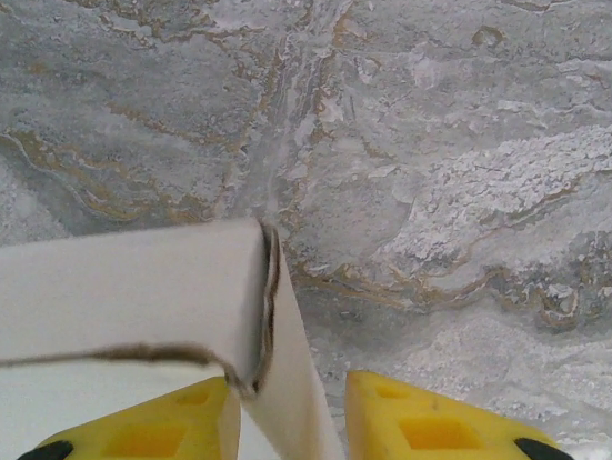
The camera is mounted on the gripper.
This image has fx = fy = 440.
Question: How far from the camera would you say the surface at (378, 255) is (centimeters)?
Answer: 22.1 cm

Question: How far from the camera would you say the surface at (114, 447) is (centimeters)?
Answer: 6.6 cm

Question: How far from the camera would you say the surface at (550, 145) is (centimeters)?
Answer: 22.1 cm

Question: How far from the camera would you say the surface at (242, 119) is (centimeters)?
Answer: 22.4 cm

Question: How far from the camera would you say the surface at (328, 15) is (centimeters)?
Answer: 22.5 cm

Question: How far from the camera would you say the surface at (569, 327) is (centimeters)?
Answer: 21.9 cm

